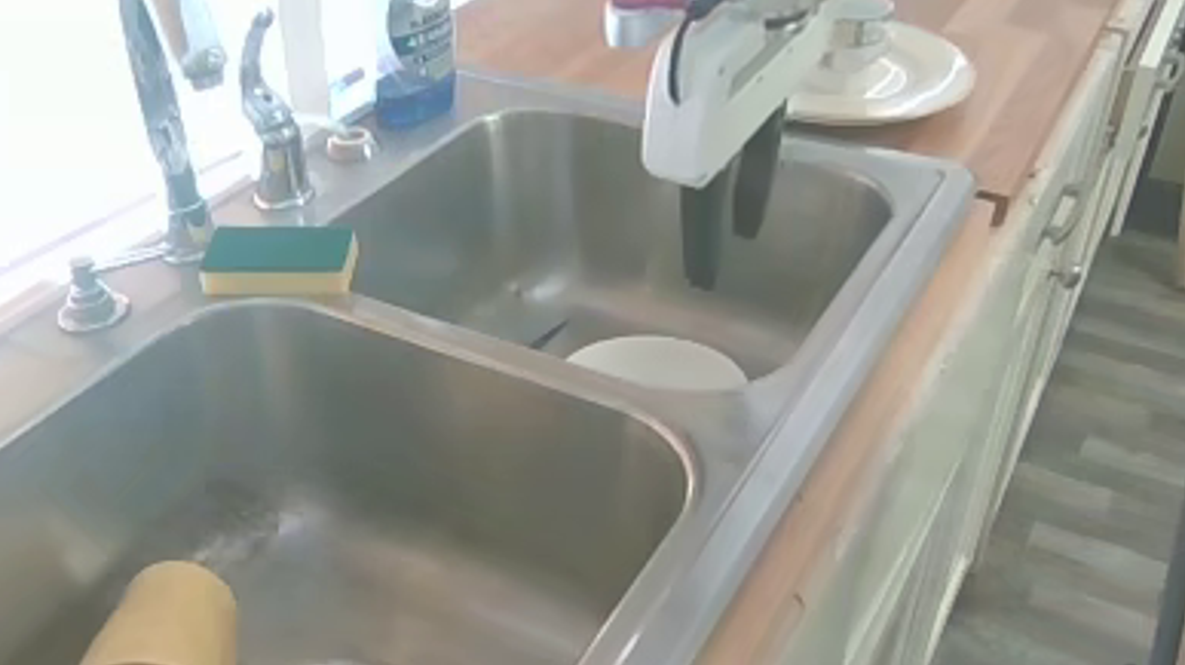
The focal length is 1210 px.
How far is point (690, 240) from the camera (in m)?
0.72
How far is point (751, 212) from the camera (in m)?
0.78
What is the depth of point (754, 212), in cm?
78.2
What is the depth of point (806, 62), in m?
0.73
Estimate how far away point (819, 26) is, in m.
0.73
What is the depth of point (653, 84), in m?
0.62
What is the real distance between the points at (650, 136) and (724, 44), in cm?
6.0
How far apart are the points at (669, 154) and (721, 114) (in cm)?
3.4
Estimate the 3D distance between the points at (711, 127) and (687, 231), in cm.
10.6
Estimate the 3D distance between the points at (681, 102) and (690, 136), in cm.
1.8
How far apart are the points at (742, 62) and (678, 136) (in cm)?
5.9
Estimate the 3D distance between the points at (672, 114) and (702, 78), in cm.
2.5
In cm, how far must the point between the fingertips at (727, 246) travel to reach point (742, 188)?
4.2
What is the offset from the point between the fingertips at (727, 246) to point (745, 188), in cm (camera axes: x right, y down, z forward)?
1.4, -3.8, 1.2
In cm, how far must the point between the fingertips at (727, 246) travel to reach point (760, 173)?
5.1
